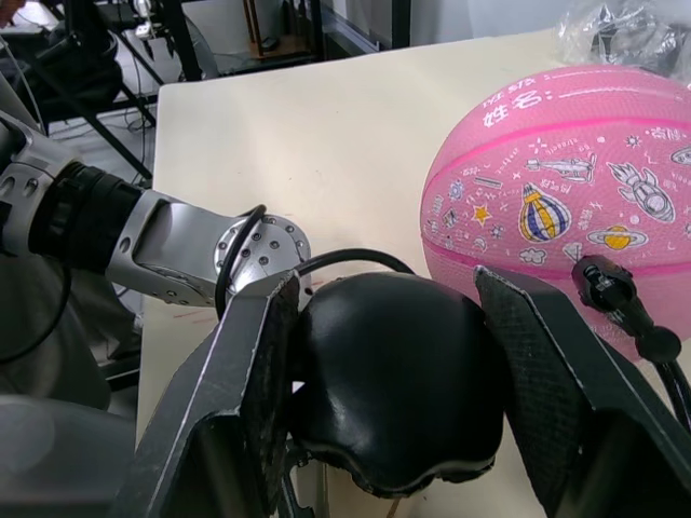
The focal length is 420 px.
Question: Find the distance between the surface at (x=258, y=469) and the camera.
Answer: Around 2.4 inches.

Question: Based on this photo, what's the distance between the surface at (x=258, y=469) and the surface at (x=473, y=323)?
Answer: Around 1.9 inches.

Question: What's the depth of the surface at (x=253, y=337) in this frame?
Answer: Around 2.7 inches.

